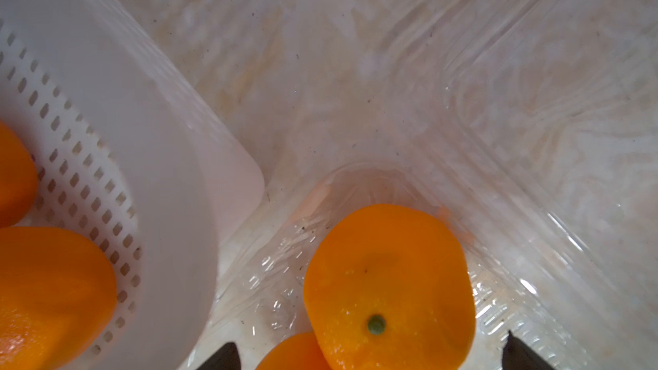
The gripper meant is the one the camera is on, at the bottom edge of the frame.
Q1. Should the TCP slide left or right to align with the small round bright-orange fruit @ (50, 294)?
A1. left

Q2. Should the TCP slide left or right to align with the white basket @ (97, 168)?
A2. left

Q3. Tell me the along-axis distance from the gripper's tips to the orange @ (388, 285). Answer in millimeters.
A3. 15

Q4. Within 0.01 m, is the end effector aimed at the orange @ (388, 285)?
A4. No.

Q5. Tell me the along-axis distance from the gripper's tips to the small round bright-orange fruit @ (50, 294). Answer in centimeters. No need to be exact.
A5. 4

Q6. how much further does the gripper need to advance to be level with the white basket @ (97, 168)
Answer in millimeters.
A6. 103

